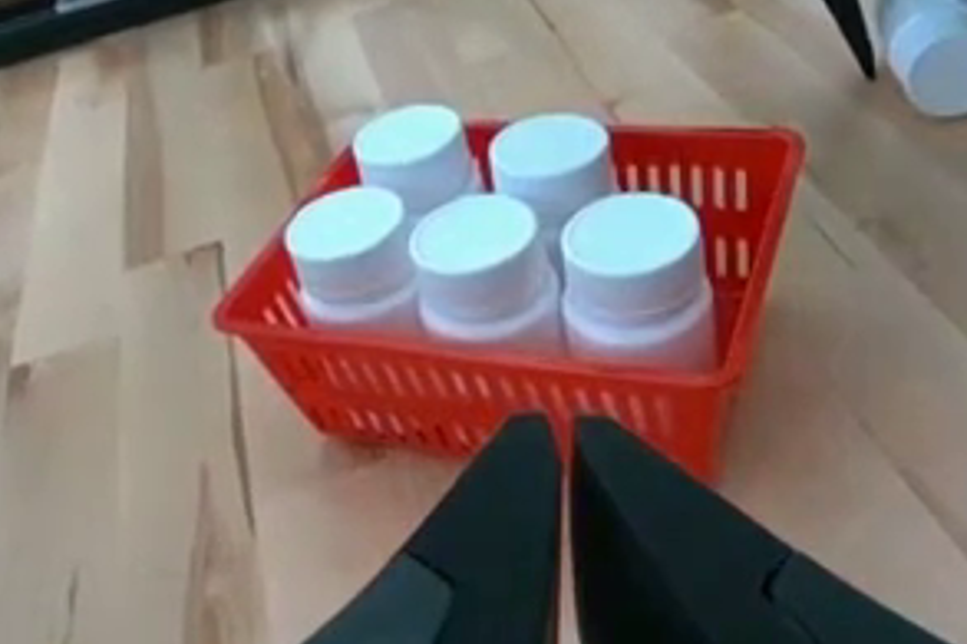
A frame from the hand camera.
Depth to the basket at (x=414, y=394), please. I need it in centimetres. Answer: 30.3 centimetres
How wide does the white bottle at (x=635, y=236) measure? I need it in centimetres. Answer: 3.6 centimetres
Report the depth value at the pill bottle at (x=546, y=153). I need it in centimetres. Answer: 31.2 centimetres
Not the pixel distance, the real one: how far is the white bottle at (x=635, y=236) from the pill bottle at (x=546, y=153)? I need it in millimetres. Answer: 50 millimetres
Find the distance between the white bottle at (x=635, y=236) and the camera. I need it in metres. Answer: 0.274 metres
